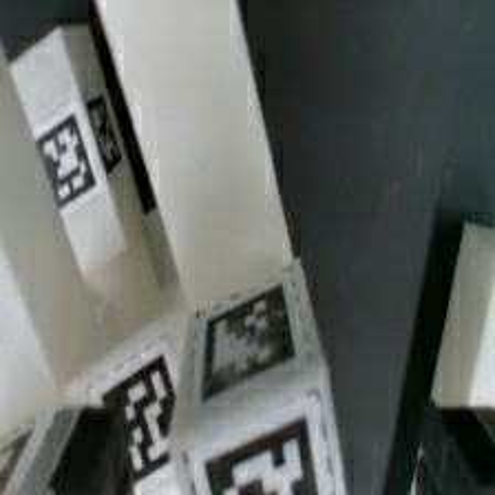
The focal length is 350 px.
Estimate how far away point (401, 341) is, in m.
0.216
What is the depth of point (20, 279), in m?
0.093
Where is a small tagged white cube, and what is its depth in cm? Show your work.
Pixel: (255, 405)
Edge pixels: (177, 400), (325, 376)
Size in pixels = sqrt((325 - 177)^2 + (400 - 376)^2) = 150 px
Physical size: about 3.0 cm
Distance = focal length * physical size / size in pixels = 350 * 3.0 / 150 = 7.0 cm
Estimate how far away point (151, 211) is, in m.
0.194
